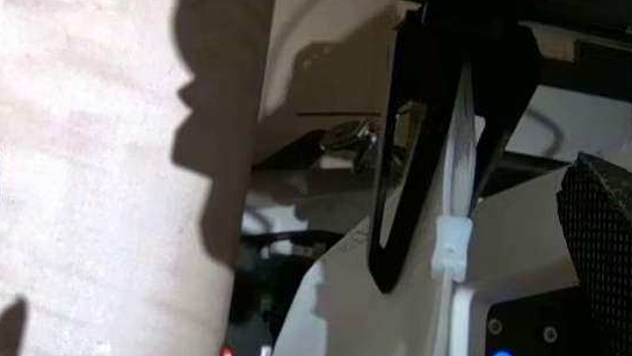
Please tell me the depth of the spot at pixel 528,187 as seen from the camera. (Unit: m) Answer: Approximately 0.375 m
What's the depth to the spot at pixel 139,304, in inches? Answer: Approximately 12.3 in
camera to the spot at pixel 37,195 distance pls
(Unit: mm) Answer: Approximately 307 mm
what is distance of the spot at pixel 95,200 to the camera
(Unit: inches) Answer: Approximately 12.4 in
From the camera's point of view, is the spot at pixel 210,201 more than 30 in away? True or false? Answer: False
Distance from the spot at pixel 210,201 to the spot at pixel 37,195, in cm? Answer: Approximately 7.5 cm
